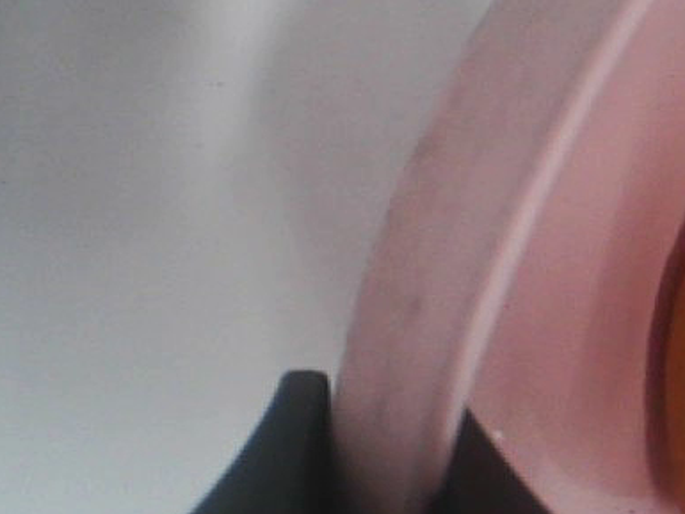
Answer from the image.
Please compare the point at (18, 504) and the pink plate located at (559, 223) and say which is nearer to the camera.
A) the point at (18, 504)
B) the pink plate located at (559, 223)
B
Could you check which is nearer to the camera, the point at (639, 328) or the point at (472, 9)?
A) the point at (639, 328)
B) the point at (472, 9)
A
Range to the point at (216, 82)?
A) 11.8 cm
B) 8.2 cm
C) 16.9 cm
C
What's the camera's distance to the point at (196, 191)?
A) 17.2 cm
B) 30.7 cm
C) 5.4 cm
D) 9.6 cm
A
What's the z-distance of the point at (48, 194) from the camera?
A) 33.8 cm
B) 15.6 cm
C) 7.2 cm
B
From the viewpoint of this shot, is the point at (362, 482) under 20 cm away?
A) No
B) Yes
B
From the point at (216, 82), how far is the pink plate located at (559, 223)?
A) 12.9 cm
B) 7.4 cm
B
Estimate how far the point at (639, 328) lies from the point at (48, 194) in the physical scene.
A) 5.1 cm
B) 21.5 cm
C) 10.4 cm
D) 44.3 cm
C
